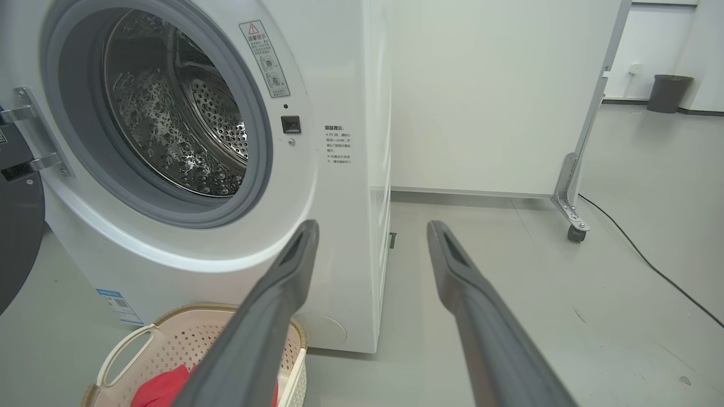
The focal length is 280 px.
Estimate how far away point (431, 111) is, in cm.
82.7
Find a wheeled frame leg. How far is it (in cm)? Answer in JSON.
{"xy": [579, 228], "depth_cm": 77.6}
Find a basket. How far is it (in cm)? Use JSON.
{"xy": [184, 332], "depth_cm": 47.9}
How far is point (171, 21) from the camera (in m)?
0.270
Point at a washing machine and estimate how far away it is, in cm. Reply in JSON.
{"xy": [197, 109], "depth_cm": 67.8}
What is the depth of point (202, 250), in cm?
44.3
